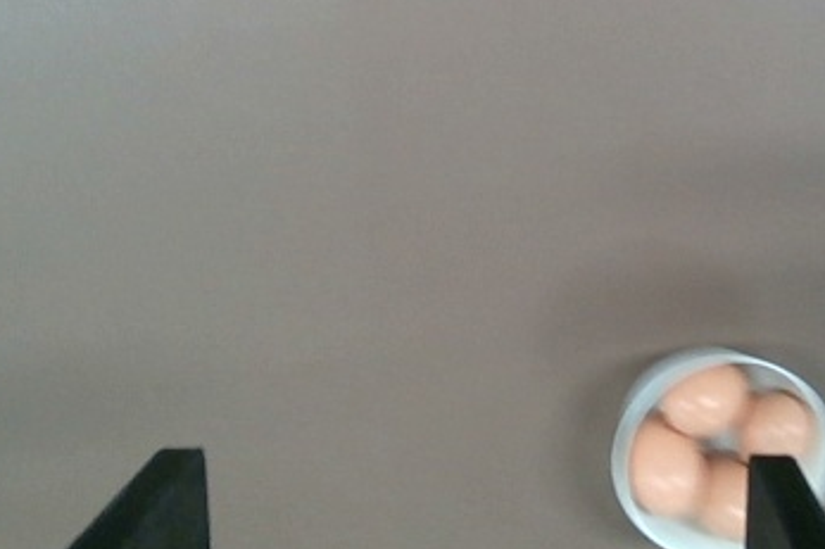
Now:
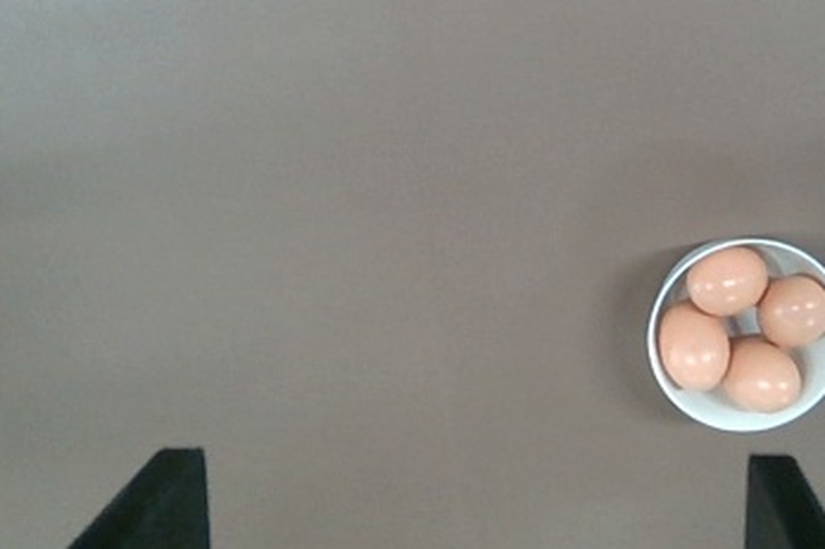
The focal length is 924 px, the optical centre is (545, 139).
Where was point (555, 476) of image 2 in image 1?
out of view
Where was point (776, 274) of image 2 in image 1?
[755, 389]
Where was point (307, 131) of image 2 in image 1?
[248, 212]
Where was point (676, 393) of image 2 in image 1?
[643, 518]
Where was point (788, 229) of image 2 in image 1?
[768, 339]
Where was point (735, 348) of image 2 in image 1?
[709, 471]
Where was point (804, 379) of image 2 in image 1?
hidden
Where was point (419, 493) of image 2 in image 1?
out of view
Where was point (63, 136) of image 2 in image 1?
out of view
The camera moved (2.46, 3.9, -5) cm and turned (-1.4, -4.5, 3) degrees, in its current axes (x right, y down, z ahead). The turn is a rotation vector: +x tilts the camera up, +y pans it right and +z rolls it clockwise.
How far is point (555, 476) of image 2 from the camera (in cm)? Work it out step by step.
Match in image 1: out of view, so can't triangulate
Depth ≈ 59.7 cm
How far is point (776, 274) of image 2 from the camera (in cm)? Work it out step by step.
Match in image 1: (755, 389)
Lens distortion: small
Corrected for the turn = (755, 389) rotated by (1.4, 4.5, -3) degrees = (844, 357)
Parallax in y = 357 − 274 = 83 px
Pixels from centre = 357 − 139 = 218 px
Depth = (focal length × move down − pixels from centre × move ahead) / parallax = (924 × 3.9 − 218 × (-5)) / 83 = (3603.6 − (-1090)) / 83 = 4693.6 / 83 = 56.5 cm
